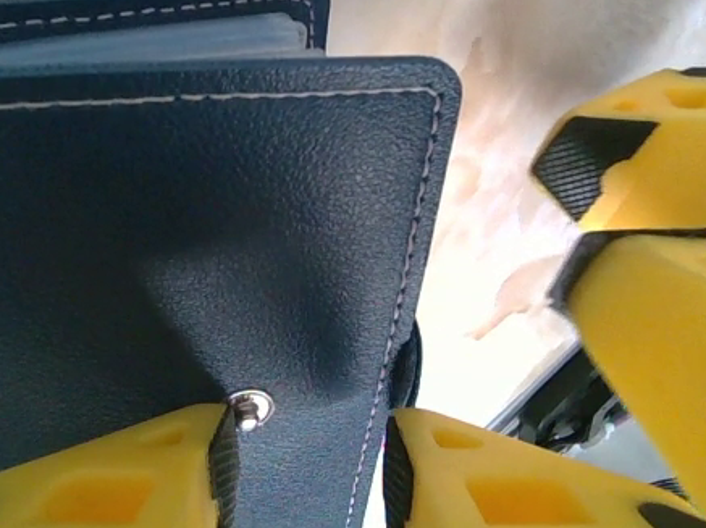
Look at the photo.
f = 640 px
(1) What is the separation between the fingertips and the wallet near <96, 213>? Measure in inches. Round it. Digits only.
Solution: 2
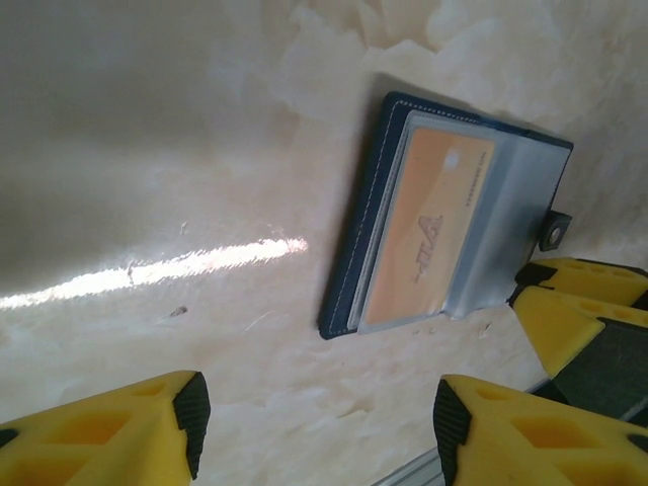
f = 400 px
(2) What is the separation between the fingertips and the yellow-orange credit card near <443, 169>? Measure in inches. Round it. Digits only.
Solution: 4
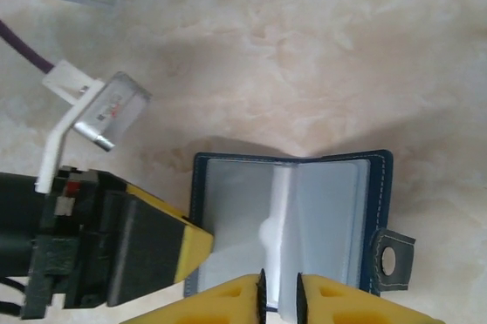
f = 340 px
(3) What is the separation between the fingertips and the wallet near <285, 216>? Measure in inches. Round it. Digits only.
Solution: 5
